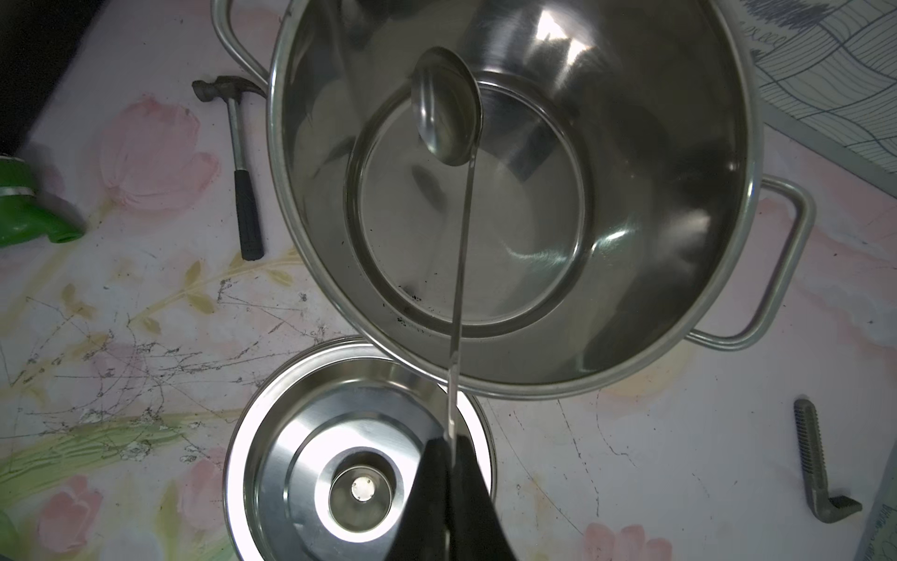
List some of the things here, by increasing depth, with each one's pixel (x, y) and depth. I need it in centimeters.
1. large stainless steel pot: [616, 184]; 29.2 cm
2. stainless steel pot lid: [322, 462]; 29.8 cm
3. claw hammer: [230, 89]; 30.3 cm

